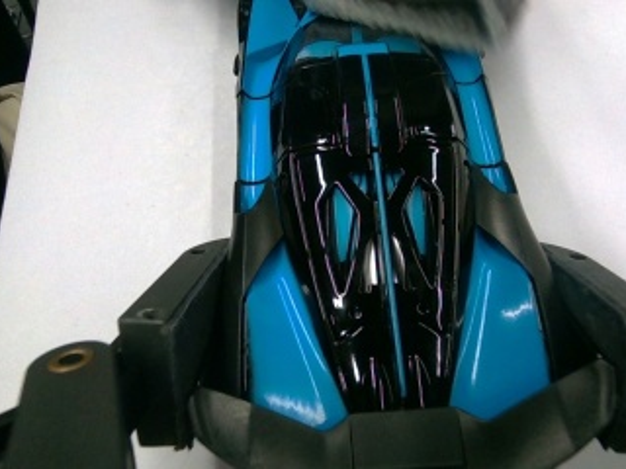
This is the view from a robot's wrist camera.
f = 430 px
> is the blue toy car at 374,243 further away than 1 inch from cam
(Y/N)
Y
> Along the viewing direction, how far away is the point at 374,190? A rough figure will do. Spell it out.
Three inches
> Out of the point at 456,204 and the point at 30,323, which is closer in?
The point at 456,204
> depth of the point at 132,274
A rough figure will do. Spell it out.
Five inches
